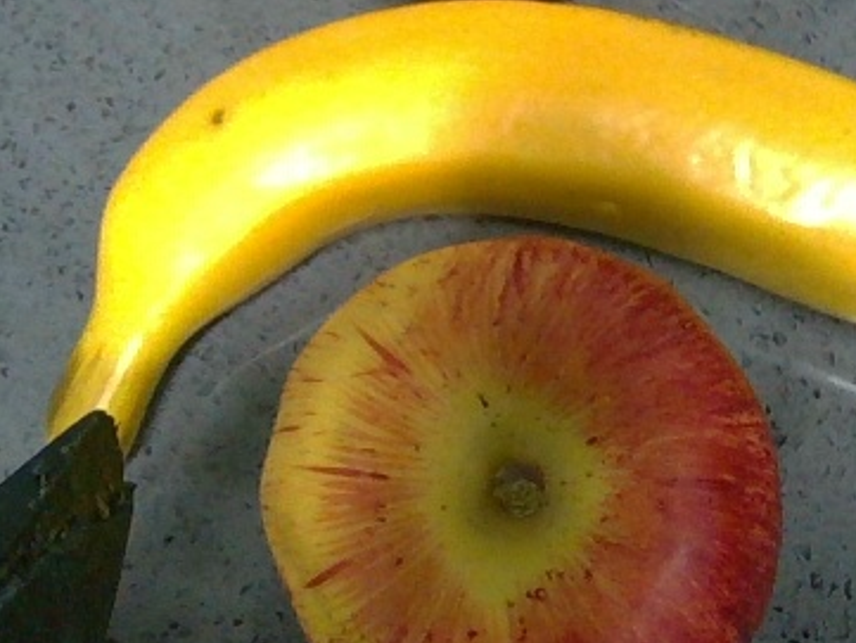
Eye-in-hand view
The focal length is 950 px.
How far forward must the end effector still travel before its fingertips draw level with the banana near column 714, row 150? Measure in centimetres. 6.2 centimetres
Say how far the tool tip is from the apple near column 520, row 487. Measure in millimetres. 18 millimetres
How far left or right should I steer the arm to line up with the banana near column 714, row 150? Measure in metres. right by 0.040 metres
